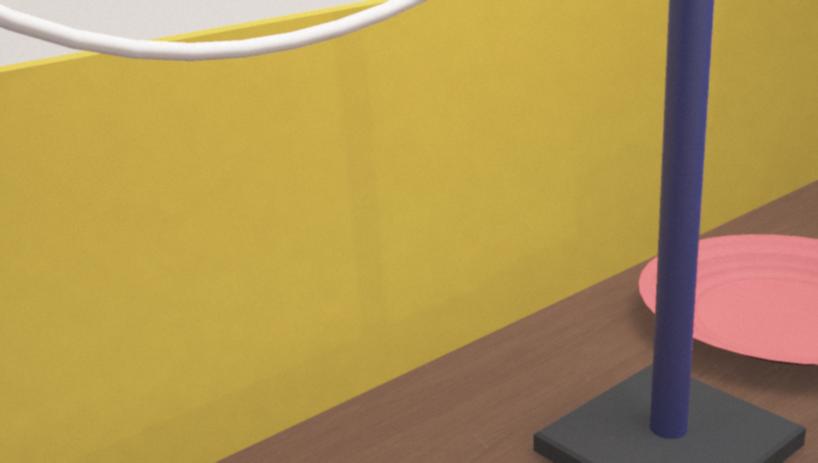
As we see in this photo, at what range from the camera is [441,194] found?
2.727ft

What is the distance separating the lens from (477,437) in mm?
540

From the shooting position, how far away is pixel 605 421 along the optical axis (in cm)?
52.2

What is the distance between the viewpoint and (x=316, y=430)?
557 millimetres

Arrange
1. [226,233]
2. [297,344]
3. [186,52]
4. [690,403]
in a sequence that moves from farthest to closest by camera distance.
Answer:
[297,344], [226,233], [690,403], [186,52]

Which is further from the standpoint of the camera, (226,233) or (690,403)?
(226,233)

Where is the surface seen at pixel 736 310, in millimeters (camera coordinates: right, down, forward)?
(233, 56, 655)

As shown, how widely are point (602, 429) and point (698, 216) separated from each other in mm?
136

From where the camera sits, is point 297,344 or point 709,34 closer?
point 709,34

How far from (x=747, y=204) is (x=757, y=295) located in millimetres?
527

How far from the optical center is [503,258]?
90.5cm

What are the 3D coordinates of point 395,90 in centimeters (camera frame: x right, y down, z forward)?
(-1.2, -11.8, 76.7)

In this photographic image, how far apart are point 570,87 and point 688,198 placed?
46.9cm

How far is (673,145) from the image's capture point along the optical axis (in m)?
0.44

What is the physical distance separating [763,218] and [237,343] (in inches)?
18.43

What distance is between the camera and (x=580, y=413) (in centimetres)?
53.0

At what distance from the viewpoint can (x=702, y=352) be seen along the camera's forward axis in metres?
0.61

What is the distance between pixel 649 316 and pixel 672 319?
0.627 ft

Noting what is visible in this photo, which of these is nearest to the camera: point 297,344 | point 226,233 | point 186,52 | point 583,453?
point 186,52

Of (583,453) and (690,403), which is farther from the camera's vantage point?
(690,403)

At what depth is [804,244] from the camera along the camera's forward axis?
70.7 cm

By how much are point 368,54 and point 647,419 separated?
1.218 feet

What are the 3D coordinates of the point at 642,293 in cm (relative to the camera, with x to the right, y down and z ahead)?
(16.3, 4.3, 64.3)
